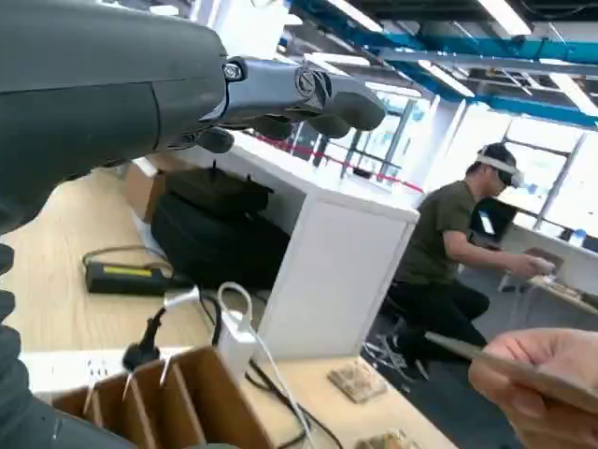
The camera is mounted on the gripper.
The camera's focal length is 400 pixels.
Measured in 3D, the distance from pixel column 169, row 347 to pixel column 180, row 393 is 26.7 centimetres.
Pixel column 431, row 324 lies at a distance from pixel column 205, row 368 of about 166.5 centimetres.
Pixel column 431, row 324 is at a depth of 176.1 centimetres.
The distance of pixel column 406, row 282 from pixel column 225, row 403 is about 168.7 centimetres.
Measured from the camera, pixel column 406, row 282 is 183.1 centimetres away.
